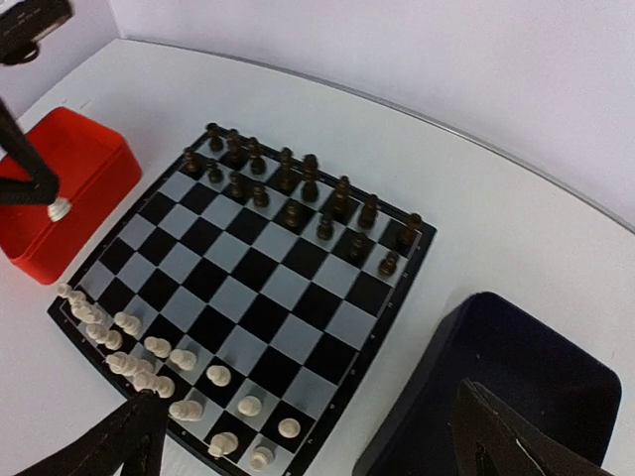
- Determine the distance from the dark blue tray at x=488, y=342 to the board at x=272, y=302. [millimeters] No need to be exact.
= 195
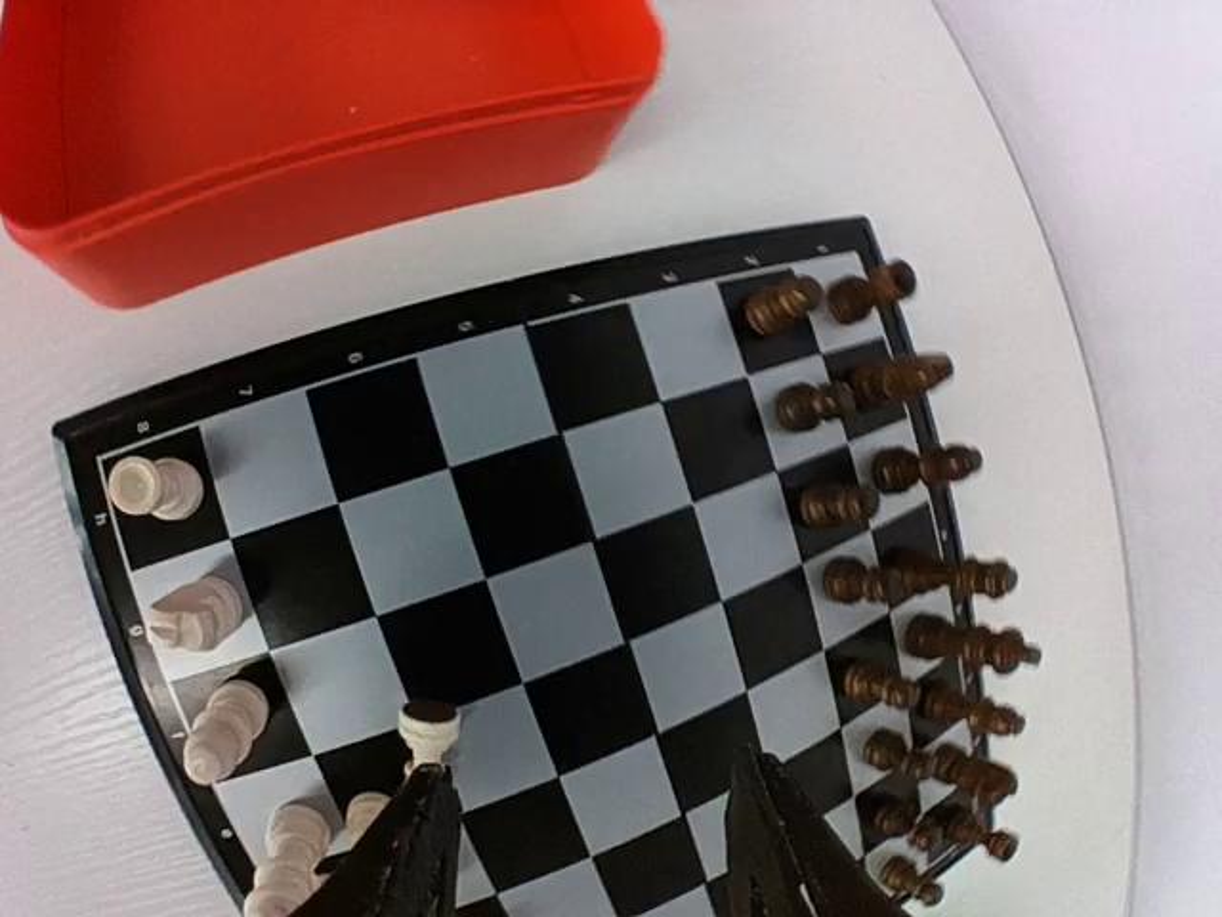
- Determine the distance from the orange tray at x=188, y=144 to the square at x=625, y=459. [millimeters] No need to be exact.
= 174
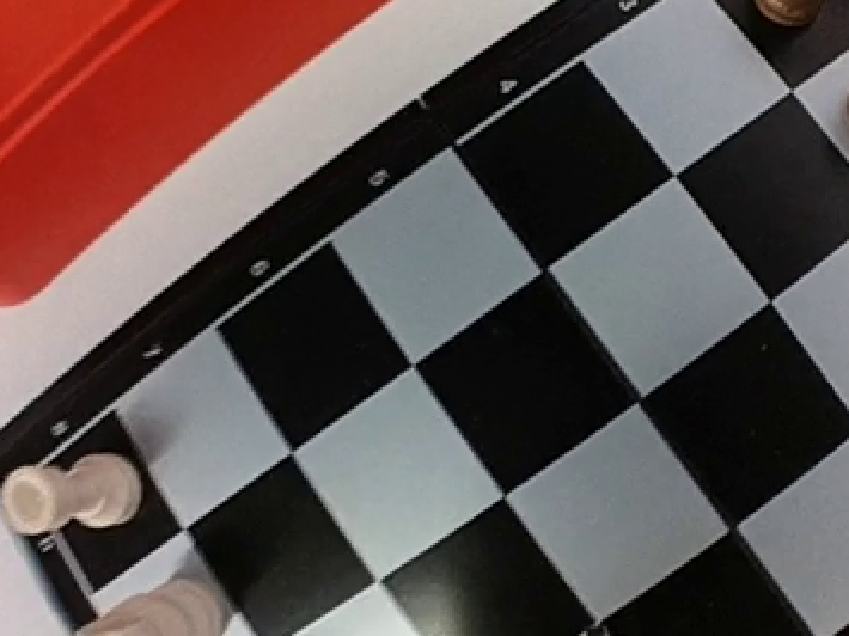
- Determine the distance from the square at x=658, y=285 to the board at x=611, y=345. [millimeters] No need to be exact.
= 15
